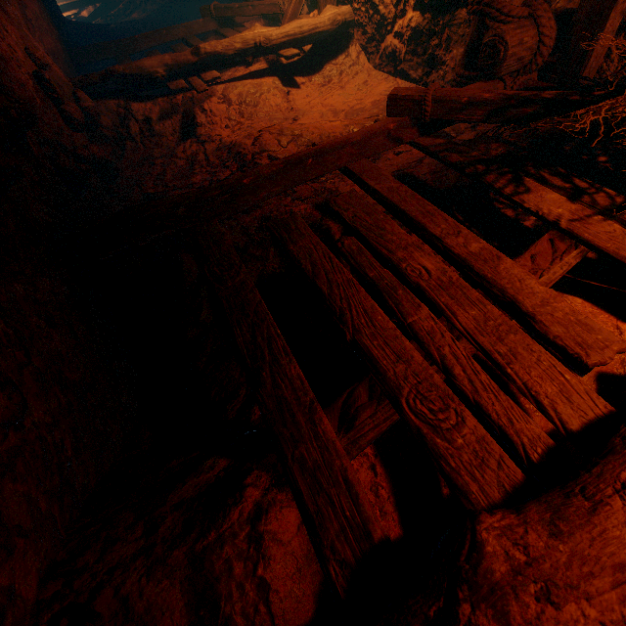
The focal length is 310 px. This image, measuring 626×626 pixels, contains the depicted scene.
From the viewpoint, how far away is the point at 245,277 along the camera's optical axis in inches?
74.9

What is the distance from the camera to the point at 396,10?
4.32m

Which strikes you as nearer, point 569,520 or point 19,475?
point 569,520

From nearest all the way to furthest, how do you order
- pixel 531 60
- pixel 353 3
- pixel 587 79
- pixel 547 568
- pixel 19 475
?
1. pixel 547 568
2. pixel 19 475
3. pixel 587 79
4. pixel 531 60
5. pixel 353 3

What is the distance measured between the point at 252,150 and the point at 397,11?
299cm

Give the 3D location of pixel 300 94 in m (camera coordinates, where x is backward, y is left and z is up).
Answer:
(-5.03, 0.20, 3.51)

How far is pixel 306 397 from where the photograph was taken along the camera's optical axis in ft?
4.58

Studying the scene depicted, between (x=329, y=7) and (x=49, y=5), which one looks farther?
(x=49, y=5)

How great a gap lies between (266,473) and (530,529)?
91 cm

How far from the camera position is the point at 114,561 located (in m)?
1.03

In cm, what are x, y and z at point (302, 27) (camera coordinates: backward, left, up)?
(-480, 16, 438)

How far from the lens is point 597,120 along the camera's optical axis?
2.09 m

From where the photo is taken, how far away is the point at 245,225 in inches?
117

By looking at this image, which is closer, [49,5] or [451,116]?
[451,116]

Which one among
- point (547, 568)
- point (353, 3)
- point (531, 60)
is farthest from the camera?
point (353, 3)

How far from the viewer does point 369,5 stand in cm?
470

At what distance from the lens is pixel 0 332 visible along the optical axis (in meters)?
1.22

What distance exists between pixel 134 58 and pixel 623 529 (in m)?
11.3

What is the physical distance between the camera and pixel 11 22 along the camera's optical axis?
129 inches

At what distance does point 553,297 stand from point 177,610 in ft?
6.52

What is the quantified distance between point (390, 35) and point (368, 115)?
5.15 ft

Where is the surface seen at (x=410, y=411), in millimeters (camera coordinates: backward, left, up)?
(-1324, -412, -416)

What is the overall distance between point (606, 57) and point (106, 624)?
4708 mm
